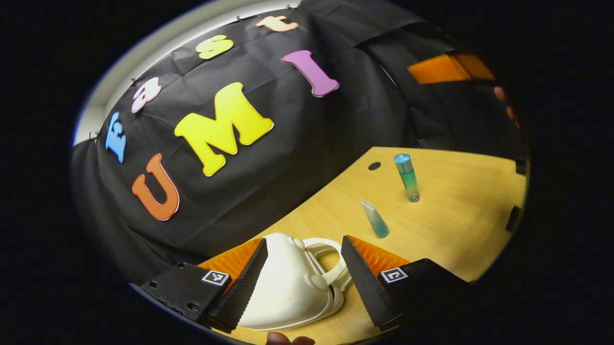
[INFO] pixel x=385, y=104 camera distance: 24.7 inches
[INFO] straight-line distance pixel x=226, y=143 to pixel x=247, y=256: 21.1 inches
[INFO] est. distance pixel x=225, y=147 to pixel x=385, y=104: 30.7 inches
[INFO] pixel x=193, y=203–pixel x=421, y=218 distance: 31.0 inches
[INFO] greater camera distance (pixel x=226, y=143, pixel x=421, y=218): pixel x=226, y=143
[INFO] sensor-to-pixel x=362, y=123 distance: 25.3 inches
[INFO] pixel x=247, y=256 observed depth: 3.9 inches
